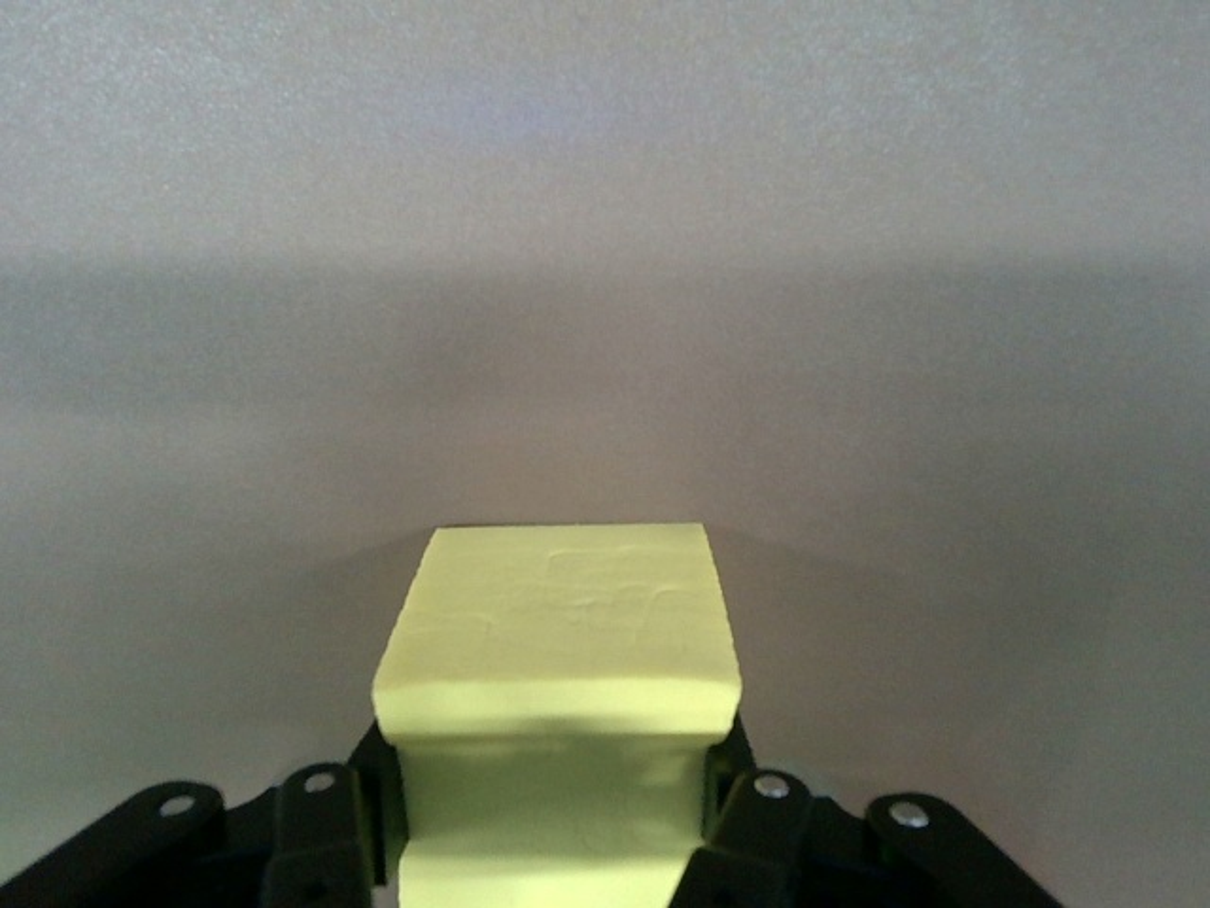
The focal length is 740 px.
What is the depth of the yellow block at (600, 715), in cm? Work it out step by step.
Actual size ≈ 5.9 cm
Edges: (377, 715), (732, 715)
Size in pixels = 732 - 377 = 355 px
Depth = focal length * actual size / size in pixels = 740 * 5.9 / 355 = 12.3 cm
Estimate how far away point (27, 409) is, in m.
0.163
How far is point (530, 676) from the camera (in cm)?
12.2
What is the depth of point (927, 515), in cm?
17.1
